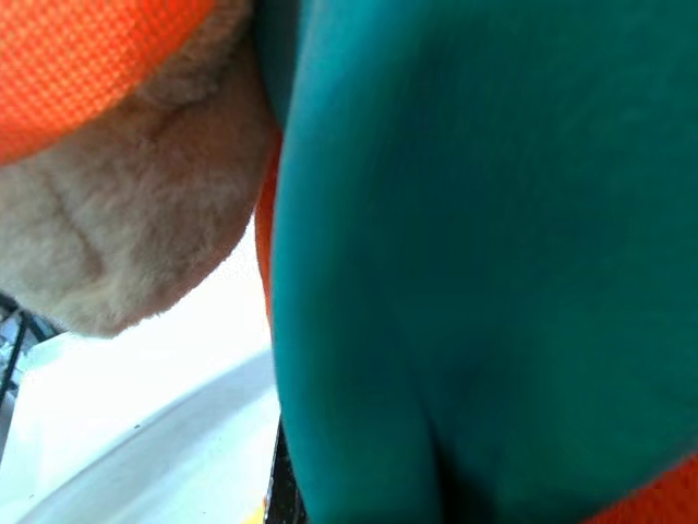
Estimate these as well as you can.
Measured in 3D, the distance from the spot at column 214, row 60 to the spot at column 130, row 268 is 35 mm.
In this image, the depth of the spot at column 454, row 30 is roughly 54 mm.
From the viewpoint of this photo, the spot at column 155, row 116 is 63 mm away.
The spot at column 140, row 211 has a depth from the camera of 67 mm.
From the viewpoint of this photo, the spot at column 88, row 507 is 334 mm away.
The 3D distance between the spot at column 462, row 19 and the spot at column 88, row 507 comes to 417 mm.
